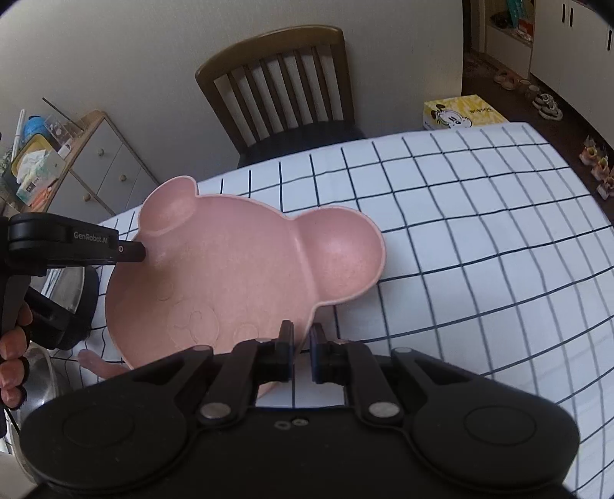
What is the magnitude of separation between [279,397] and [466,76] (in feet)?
7.921

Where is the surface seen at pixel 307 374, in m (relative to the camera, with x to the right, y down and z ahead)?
(0.004, 0.085, 0.202)

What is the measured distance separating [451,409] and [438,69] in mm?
1085

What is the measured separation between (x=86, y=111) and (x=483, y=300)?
3.878 feet

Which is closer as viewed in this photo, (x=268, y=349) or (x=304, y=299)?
(x=268, y=349)

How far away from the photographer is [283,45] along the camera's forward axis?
0.653 m

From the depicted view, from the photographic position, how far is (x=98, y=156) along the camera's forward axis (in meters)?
0.705

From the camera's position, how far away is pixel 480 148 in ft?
0.891

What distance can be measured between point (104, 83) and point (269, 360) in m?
1.044

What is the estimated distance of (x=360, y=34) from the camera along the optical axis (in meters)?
0.653

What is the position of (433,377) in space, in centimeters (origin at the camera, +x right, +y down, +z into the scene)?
(3.9, 3.5, 7.3)

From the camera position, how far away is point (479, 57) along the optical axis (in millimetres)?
1713

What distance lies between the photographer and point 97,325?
0.278 metres

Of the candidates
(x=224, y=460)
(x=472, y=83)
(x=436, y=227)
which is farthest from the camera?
(x=472, y=83)

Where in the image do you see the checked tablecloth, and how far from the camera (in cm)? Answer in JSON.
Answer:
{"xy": [480, 250], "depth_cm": 21.5}

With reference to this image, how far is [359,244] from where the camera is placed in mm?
168

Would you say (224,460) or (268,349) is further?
(268,349)

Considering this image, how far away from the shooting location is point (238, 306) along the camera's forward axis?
0.188m
